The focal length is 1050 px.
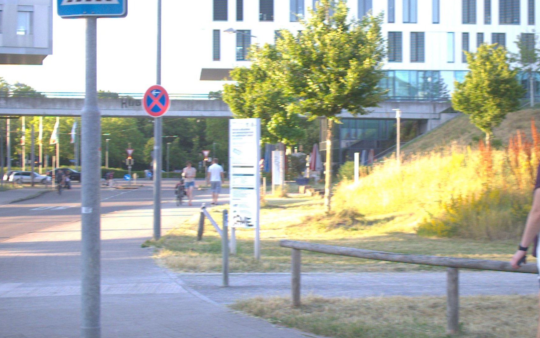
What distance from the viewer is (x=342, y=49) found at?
76.6 feet

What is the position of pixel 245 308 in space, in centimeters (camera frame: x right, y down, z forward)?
(-25, 141, 1080)

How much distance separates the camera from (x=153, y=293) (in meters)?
12.6

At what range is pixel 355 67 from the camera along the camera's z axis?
2346 cm

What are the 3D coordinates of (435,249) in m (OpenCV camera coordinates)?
(2.95, 1.41, 18.73)

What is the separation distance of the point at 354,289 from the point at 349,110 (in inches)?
438

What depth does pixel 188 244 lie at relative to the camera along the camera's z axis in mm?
19522

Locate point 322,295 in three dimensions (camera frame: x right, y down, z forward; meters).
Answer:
(0.62, 1.48, 12.43)

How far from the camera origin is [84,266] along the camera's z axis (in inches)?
622

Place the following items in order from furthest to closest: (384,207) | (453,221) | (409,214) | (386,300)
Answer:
1. (384,207)
2. (409,214)
3. (453,221)
4. (386,300)

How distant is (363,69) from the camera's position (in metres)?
22.9

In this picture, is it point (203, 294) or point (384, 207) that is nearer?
point (203, 294)

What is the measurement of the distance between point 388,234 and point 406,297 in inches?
397

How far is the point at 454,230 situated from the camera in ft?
65.4

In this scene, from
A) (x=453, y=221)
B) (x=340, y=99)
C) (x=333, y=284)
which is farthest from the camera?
(x=340, y=99)

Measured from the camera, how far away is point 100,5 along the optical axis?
8.58m

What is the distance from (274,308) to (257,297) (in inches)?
58.1

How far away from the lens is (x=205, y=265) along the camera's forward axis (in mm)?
15054

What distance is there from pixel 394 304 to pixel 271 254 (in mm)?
6984

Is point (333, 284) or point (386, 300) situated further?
point (333, 284)

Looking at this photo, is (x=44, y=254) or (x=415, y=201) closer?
(x=44, y=254)

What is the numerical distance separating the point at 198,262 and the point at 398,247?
187 inches

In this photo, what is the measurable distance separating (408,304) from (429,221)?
1196 centimetres
